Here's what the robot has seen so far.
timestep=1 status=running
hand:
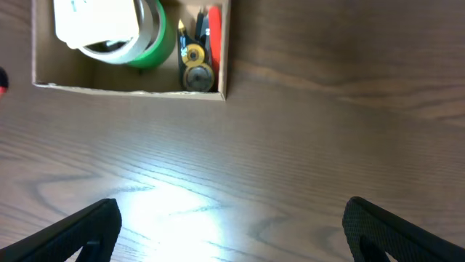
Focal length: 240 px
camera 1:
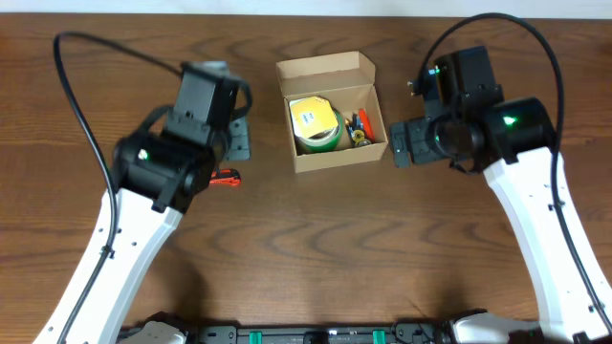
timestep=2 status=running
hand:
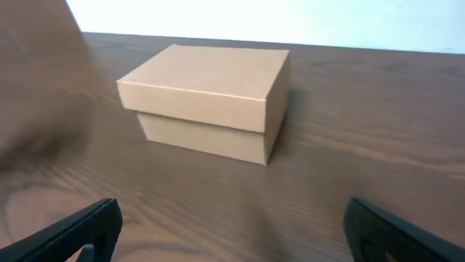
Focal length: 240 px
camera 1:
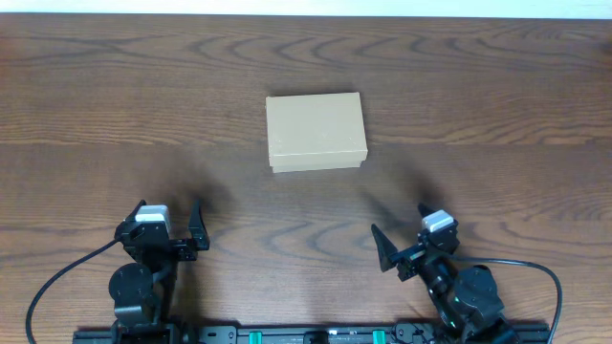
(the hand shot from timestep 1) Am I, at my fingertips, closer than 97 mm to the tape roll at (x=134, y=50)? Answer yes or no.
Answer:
no
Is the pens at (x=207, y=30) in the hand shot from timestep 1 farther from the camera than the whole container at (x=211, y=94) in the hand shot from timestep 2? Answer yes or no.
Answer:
yes
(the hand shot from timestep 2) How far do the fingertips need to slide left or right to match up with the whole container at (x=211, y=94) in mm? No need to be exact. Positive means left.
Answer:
22
